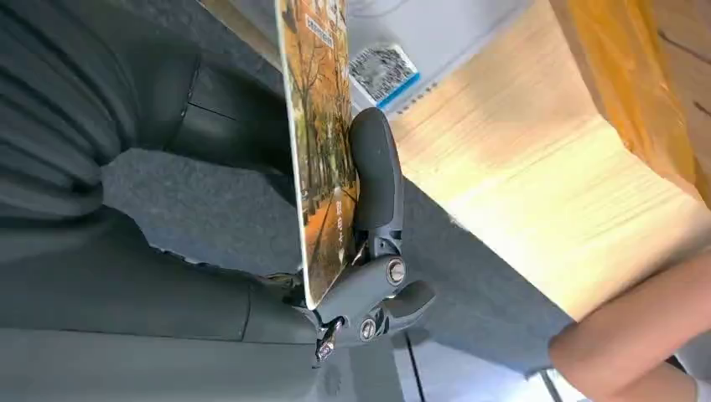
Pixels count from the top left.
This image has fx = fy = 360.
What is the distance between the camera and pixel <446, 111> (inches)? 7.6 inches
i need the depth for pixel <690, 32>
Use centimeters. 9.1 centimeters
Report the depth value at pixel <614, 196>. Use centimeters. 27.7 centimeters
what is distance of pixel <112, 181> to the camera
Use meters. 1.080 meters
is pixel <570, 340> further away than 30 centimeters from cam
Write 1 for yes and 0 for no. 1
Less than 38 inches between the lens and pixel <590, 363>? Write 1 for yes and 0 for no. 1
